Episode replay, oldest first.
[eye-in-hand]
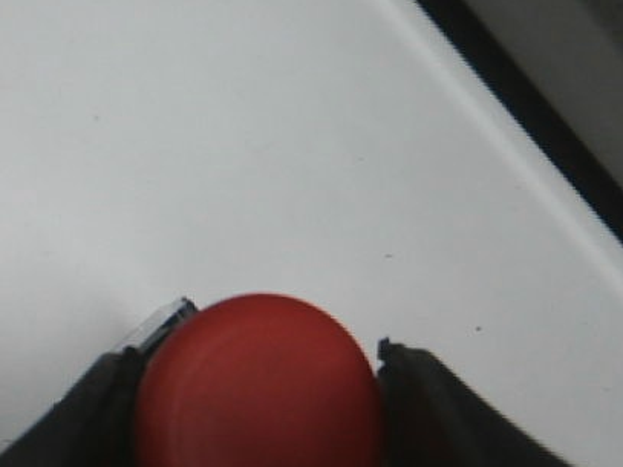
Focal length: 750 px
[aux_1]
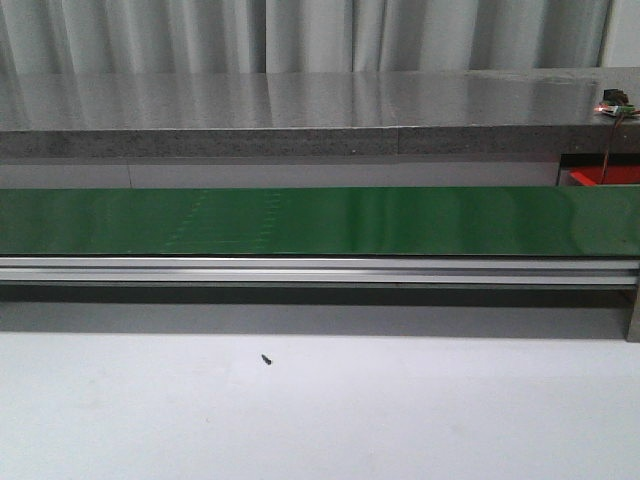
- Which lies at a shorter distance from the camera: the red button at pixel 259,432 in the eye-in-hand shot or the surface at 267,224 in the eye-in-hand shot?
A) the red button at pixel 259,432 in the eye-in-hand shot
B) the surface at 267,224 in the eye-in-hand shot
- A
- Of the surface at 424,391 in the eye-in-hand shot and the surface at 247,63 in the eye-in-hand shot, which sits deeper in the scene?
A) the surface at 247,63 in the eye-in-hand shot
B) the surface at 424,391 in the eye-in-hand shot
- A
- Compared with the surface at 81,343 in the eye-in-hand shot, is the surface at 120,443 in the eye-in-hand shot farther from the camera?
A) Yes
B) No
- B
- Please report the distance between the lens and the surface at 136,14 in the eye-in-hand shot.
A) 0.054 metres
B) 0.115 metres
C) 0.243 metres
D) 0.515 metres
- C
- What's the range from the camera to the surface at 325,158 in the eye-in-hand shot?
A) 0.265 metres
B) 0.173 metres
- A
